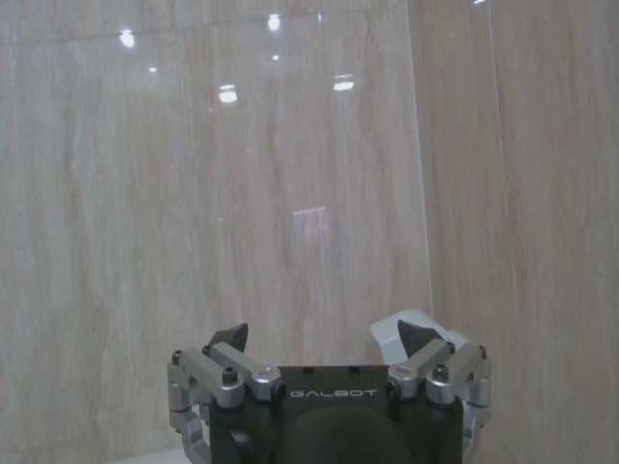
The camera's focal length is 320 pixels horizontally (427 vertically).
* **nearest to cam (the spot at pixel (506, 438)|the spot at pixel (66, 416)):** the spot at pixel (506, 438)
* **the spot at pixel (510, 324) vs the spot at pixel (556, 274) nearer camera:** the spot at pixel (556, 274)
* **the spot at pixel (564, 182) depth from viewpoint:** 33.0 centimeters
